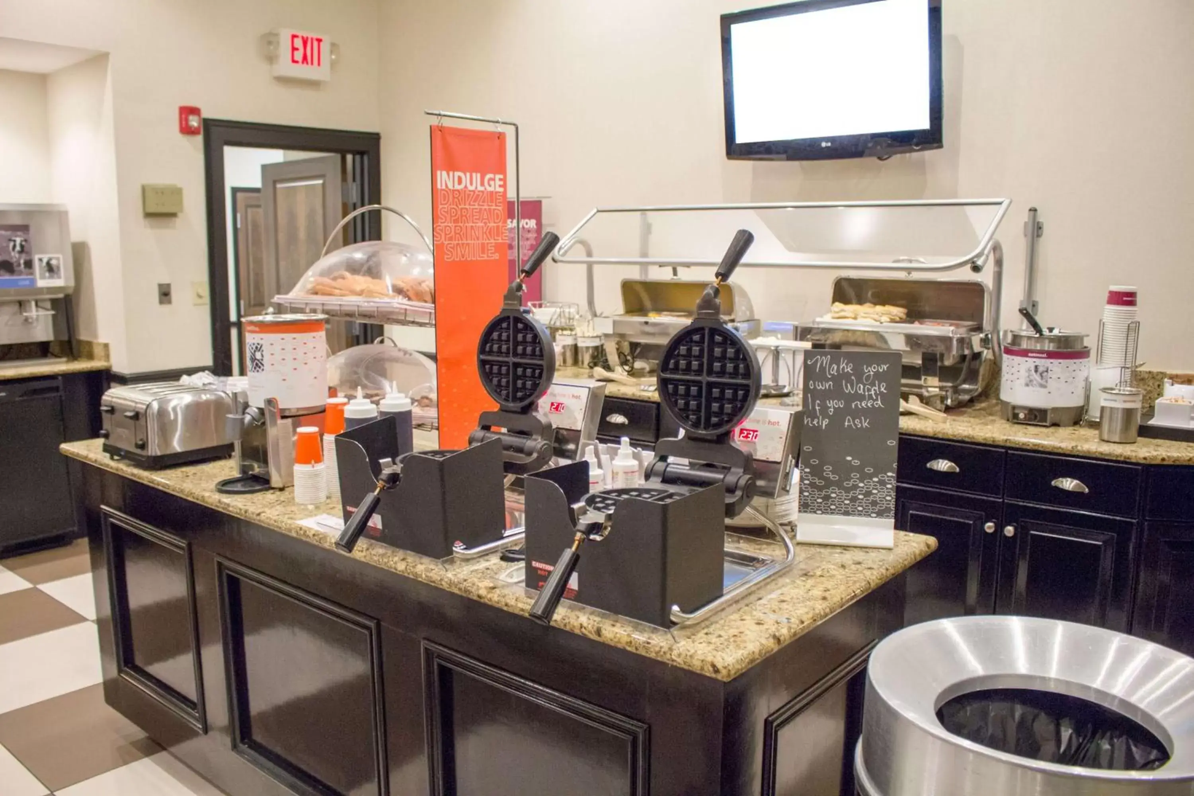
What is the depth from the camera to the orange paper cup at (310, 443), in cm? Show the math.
Opposite edges: (308, 426), (308, 465)
Physical span across the line of sight ≈ 8.8 cm
Apparent span = 465 - 426 = 39 px
Focal length ≈ 940 px
Distance = focal length × physical span / apparent span = 940 × 8.8 / 39 = 212.1 cm
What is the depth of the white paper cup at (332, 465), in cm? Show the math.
Opposite edges: (328, 434), (333, 498)
Physical span across the line of sight ≈ 15.2 cm
Apparent span = √((333 - 328)² + (498 - 434)²) = 64 px
Distance = focal length × physical span / apparent span = 940 × 15.2 / 64 = 223.2 cm
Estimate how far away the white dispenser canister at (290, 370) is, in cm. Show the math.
Opposite edges: (289, 313), (289, 414)
Physical span across the line of sight ≈ 24.5 cm
Apparent span = 414 - 313 = 101 px
Distance = focal length × physical span / apparent span = 940 × 24.5 / 101 = 228.0 cm
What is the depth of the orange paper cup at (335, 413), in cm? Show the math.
Opposite edges: (337, 396), (333, 435)
Physical span across the line of sight ≈ 9.2 cm
Apparent span = √((337 - 333)² + (435 - 396)²) = 39 px
Distance = focal length × physical span / apparent span = 940 × 9.2 / 39 = 221.7 cm
